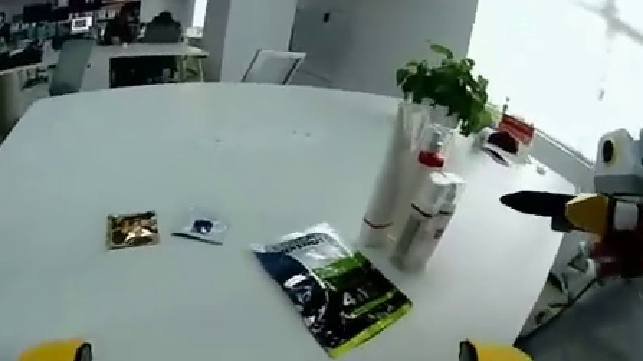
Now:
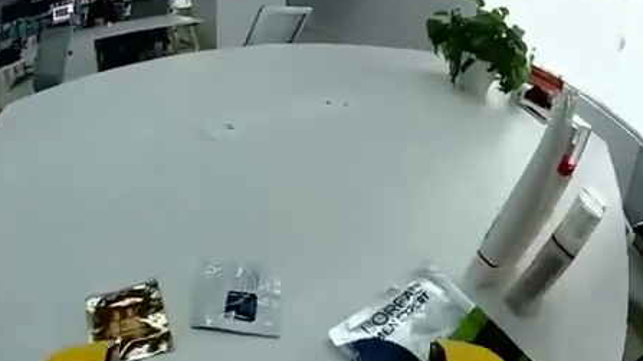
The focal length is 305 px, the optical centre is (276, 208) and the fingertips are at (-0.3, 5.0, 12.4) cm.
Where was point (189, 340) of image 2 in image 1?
[168, 239]
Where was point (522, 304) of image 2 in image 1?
[403, 260]
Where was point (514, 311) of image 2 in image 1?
[397, 266]
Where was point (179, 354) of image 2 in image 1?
[161, 245]
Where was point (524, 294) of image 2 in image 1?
[401, 251]
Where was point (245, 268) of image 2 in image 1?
[211, 211]
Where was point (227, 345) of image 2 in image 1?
[190, 245]
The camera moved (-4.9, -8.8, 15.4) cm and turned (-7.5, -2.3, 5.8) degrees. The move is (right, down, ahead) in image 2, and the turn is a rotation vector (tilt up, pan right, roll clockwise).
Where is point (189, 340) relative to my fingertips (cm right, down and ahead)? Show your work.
Match in image 1: (168, 239)
Lens distortion: too large to triangulate
Depth ≈ 19.1 cm
Right of the camera ≈ -6.0 cm
Down from the camera ≈ 9.1 cm
Offset = (right, down, depth) - fingertips = (-6.0, 9.1, 19.1) - (-0.3, 5.0, 12.4) = (-5.7, 4.1, 6.7) cm
Between the fingers? no
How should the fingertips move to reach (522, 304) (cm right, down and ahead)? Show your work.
Match in image 1: (403, 260)
Lens distortion: too large to triangulate
Depth ≈ 19.5 cm
Right of the camera ≈ 22.0 cm
Down from the camera ≈ 8.5 cm
Offset = (right, down, depth) - fingertips = (22.0, 8.5, 19.5) - (-0.3, 5.0, 12.4) = (22.3, 3.5, 7.1) cm
Between the fingers? no
